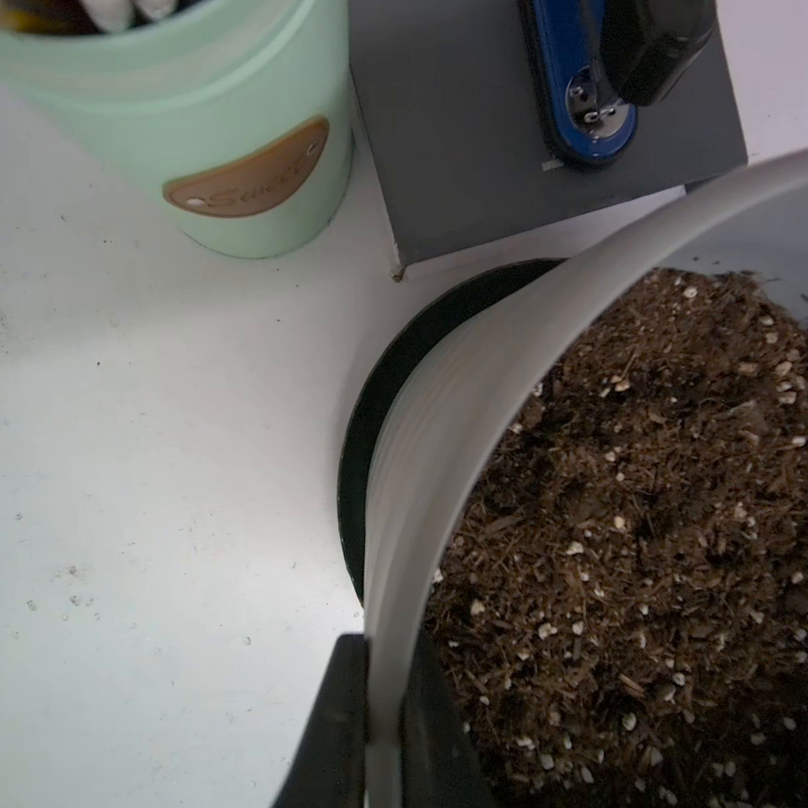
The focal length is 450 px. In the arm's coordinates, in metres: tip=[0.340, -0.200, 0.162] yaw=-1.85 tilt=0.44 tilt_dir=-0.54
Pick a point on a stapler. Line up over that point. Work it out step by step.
Stapler: pixel (588, 106)
Going straight down, the gripper lands at: (387, 656)
Offset right in the picture ≈ 0.098 m
Offset up in the picture ≈ 0.162 m
Picture right, in the arm's axes = (cos(yaw), sin(yaw)) = (cos(-1.85), sin(-1.85)) = (-0.276, -0.961)
Picture up, in the arm's axes = (-sin(yaw), cos(yaw)) = (0.961, -0.276)
Move = offset right × picture right + offset up × picture up = 0.098 × (-0.276, -0.961) + 0.162 × (0.961, -0.276) = (0.129, -0.139) m
Goal = tip + move = (0.340, -0.200) + (0.129, -0.139) = (0.469, -0.339) m
Distance to move = √(0.129² + (-0.139)²) = 0.190 m
Lined up to begin with (within 0.02 m)? 0.190 ≥ 0.02, so no
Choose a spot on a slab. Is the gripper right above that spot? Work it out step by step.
Slab: pixel (455, 141)
Going straight down, the gripper lands at: (387, 656)
Offset right in the picture ≈ 0.044 m
Offset up in the picture ≈ 0.152 m
Picture right, in the arm's axes = (cos(yaw), sin(yaw)) = (cos(-1.85), sin(-1.85)) = (-0.276, -0.961)
Picture up, in the arm's axes = (-sin(yaw), cos(yaw)) = (0.961, -0.276)
Move = offset right × picture right + offset up × picture up = 0.044 × (-0.276, -0.961) + 0.152 × (0.961, -0.276) = (0.134, -0.084) m
Goal = tip + move = (0.340, -0.200) + (0.134, -0.084) = (0.474, -0.284) m
Distance to move = √(0.134² + (-0.084)²) = 0.158 m
Lined up (within 0.02 m)? 0.158 ≥ 0.02, so no
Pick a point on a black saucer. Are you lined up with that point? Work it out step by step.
Black saucer: pixel (363, 433)
Going straight down, the gripper lands at: (387, 656)
Offset right in the picture ≈ 0.005 m (measured parallel to the ground, though from here the point appears left of the landing spot)
Offset up in the picture ≈ 0.027 m
Picture right, in the arm's axes = (cos(yaw), sin(yaw)) = (cos(-1.85), sin(-1.85)) = (-0.276, -0.961)
Picture up, in the arm's axes = (-sin(yaw), cos(yaw)) = (0.961, -0.276)
Move = offset right × picture right + offset up × picture up = 0.005 × (-0.276, -0.961) + 0.027 × (0.961, -0.276) = (0.025, -0.012) m
Goal = tip + move = (0.340, -0.200) + (0.025, -0.012) = (0.365, -0.212) m
Distance to move = √(0.025² + (-0.012)²) = 0.028 m
Lined up (within 0.02 m)? 0.028 ≥ 0.02, so no
